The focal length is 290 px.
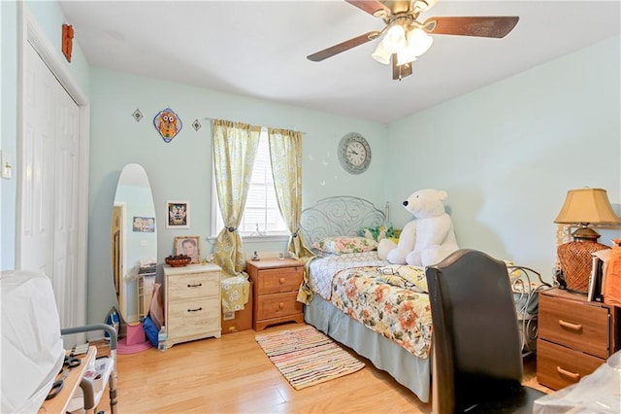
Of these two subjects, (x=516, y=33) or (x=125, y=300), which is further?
(x=125, y=300)

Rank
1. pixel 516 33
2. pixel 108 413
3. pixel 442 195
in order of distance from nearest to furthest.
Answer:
pixel 108 413 < pixel 516 33 < pixel 442 195

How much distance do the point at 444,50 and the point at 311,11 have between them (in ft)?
3.71

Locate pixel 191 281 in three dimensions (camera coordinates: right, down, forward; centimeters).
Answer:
(-109, 68, 269)

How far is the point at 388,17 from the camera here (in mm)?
1575

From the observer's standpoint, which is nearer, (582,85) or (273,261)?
(582,85)

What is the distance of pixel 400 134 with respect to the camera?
13.3ft

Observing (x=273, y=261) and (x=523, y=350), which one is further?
(x=273, y=261)

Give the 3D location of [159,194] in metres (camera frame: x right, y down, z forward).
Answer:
(-1.53, -0.12, 2.97)

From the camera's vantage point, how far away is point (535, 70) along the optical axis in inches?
101

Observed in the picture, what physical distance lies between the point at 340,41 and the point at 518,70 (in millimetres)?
1697

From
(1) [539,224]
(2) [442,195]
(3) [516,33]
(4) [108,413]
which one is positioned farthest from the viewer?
(2) [442,195]

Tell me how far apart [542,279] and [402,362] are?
1491mm

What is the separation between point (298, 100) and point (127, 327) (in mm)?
2879

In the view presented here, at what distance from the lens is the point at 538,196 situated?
2.54 meters

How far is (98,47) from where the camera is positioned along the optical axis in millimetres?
2344

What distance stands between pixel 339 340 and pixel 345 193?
1.92 metres

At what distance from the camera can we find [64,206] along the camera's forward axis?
86.8 inches

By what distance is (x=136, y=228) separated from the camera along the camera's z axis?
2725 mm

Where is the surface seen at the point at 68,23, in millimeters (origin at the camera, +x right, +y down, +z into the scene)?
(-1685, -1273, 2035)

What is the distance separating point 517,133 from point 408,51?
5.69ft

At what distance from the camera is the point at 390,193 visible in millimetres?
4176

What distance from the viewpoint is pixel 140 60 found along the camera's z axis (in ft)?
8.40
